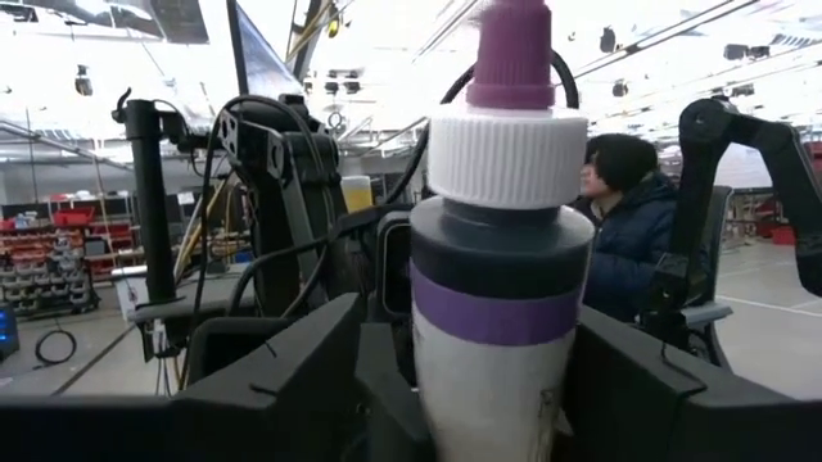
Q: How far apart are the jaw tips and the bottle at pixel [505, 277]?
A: 0.044 m
